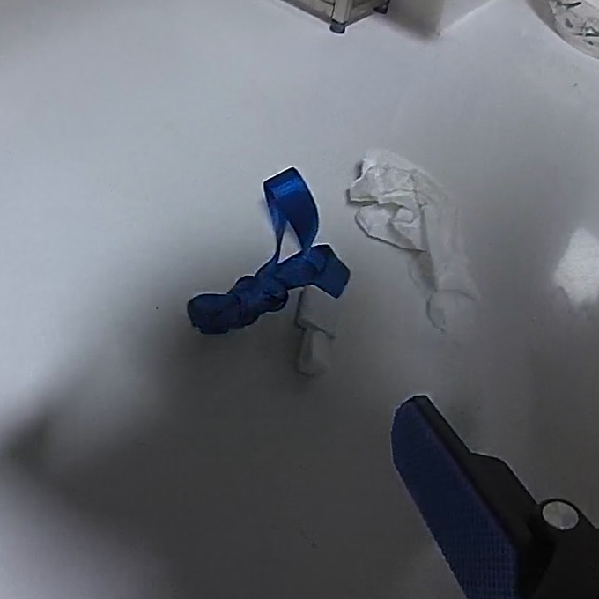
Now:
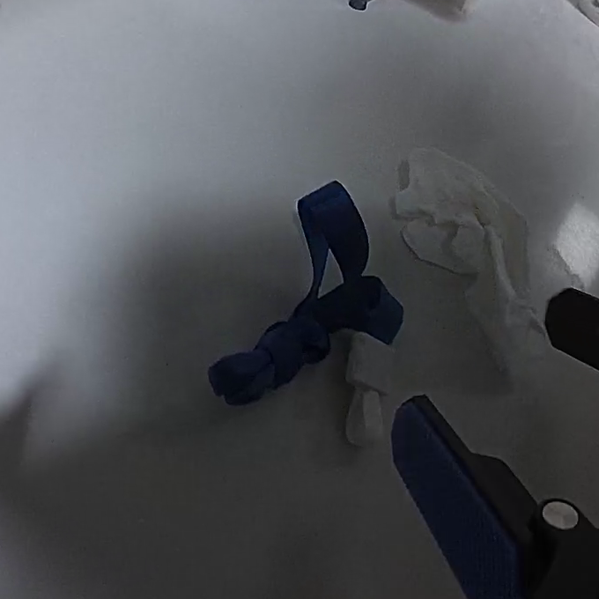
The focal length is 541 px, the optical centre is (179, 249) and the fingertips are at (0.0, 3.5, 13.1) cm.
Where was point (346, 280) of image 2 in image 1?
[303, 249]
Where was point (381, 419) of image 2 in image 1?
[329, 357]
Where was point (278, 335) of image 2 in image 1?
[245, 286]
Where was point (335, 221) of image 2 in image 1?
[291, 199]
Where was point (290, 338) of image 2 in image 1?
[255, 290]
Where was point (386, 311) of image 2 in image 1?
[334, 272]
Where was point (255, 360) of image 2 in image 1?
[223, 300]
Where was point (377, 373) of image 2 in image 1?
[326, 319]
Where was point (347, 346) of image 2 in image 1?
[301, 297]
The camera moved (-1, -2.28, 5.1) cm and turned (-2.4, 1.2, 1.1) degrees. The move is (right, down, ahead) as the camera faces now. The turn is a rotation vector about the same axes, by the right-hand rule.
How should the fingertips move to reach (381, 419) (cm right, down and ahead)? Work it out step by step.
Match in image 1: (329, 357)
Lens distortion: too large to triangulate
Depth by eye ≈ 16.7 cm
Right of the camera ≈ 6.8 cm
Down from the camera ≈ 5.7 cm
Offset = (right, down, depth) - fingertips = (6.8, 5.7, 16.7) - (0.0, 3.5, 13.1) = (6.8, 2.2, 3.6) cm
Between the fingers? no
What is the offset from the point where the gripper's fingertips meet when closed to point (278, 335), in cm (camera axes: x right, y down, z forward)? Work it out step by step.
Match in image 1: (245, 286)
Lens distortion: small
Corrected for the turn = (245, 286) rotated by (2.4, -1.2, -1.1) degrees = (234, 262)
Parallax in y = 262 - 335 = -73 px
Pixels from centre = 262 - 249 = 13 px
Depth = (focal length · move down - pixels from centre · move ahead) / parallax = (541 · (-2.28) - 13 · 5.1) / (-73) = (-1233.48 - 66.3) / (-73) = -1299.78 / (-73) = 17.8 cm
Right of the camera = (x - centre x) · depth / focal length = (278 - 179) · 17.8 / 541 = 3.3 cm
Down from the camera = (y - centre y) · depth / focal length = (335 - 249) · 17.8 / 541 = 2.8 cm
Offset = (right, down, depth) - fingertips = (3.3, 2.8, 17.8) - (0.0, 3.5, 13.1) = (3.3, -0.7, 4.7) cm
Between the fingers? no
